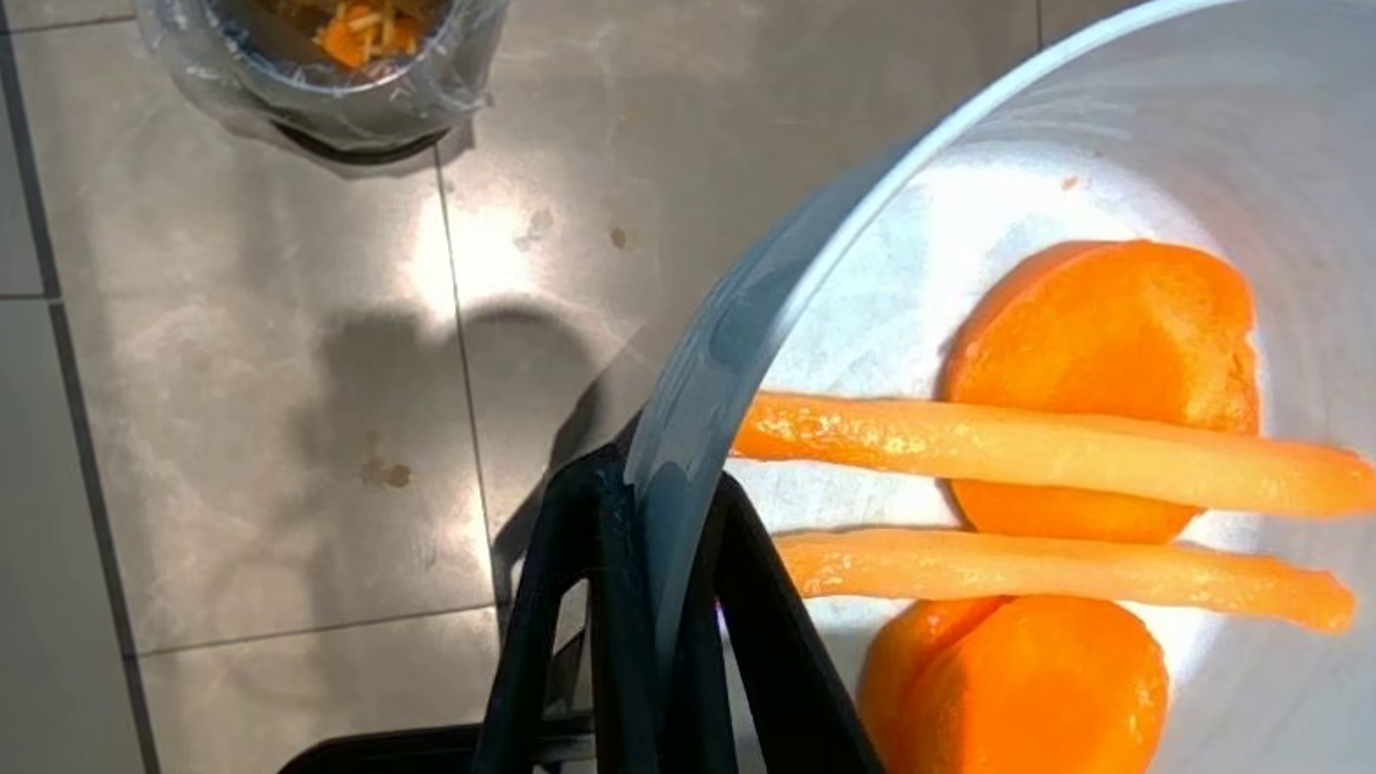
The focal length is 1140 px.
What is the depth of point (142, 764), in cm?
107.8
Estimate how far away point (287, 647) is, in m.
1.169
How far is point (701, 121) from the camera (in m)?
1.086
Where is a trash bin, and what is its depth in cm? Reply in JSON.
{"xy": [321, 2], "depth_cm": 95.8}
